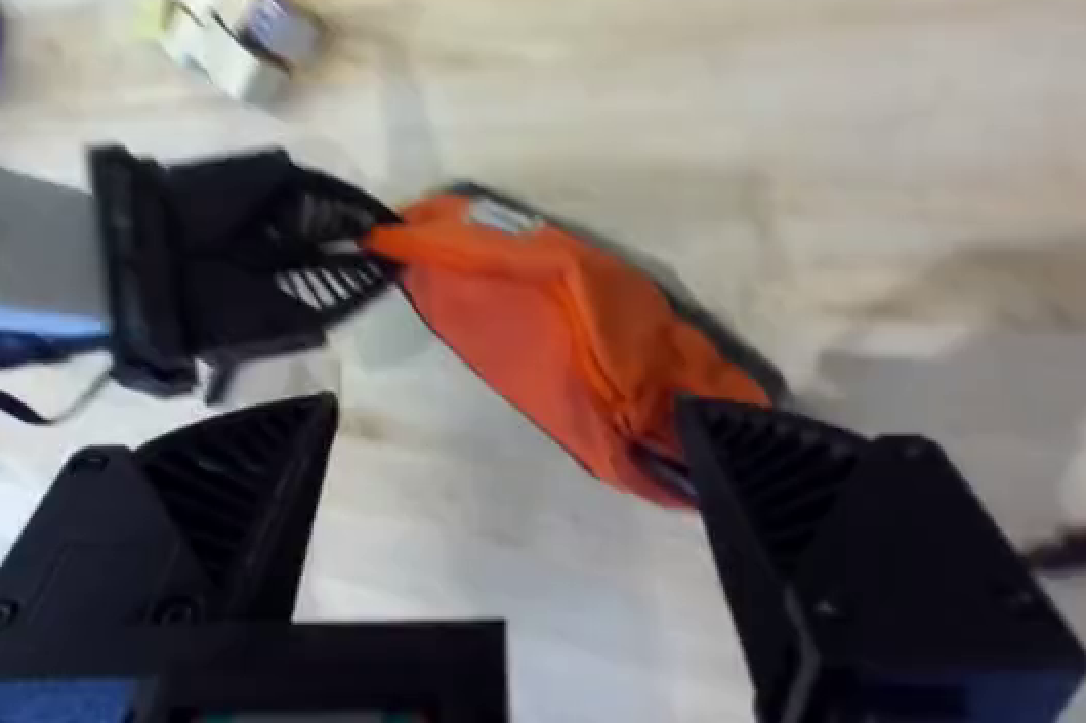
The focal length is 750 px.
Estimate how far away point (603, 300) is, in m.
0.301
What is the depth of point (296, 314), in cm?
31.6
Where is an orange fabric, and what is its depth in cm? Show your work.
Location: (548, 312)
Edges: (505, 395), (619, 261)
Span in the image = √((619 - 505)² + (395 - 261)²) = 176 px
True span ≈ 7.8 cm
Distance from the camera = focal length · true span / span in the image = 750 · 7.8 / 176 = 33.2 cm
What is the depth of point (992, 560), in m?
0.111
